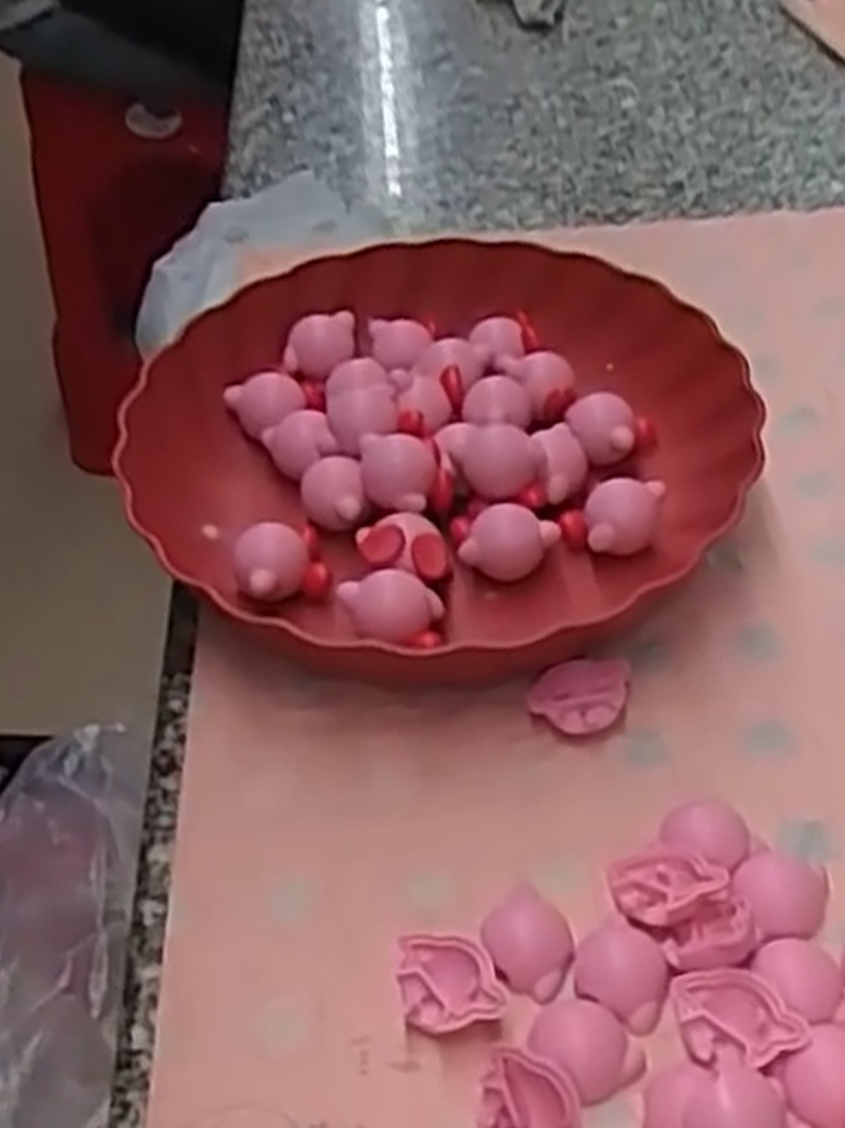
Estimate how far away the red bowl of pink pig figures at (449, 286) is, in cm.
53.1
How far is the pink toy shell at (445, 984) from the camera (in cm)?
38.5
